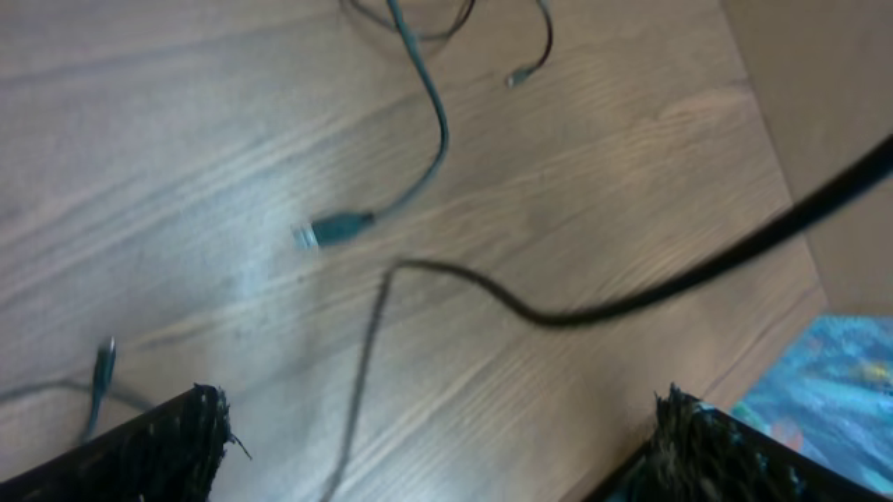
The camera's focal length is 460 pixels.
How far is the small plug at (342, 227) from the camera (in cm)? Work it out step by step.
Actual span ≈ 7.5 cm
Edges: (297, 240), (375, 219)
Apparent span = sqrt((375 - 297)^2 + (240 - 219)^2) = 81 px
Distance = focal length * actual span / apparent span = 460 * 7.5 / 81 = 42.6 cm
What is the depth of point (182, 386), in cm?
35.1
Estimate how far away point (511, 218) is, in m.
0.508
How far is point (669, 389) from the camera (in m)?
0.593
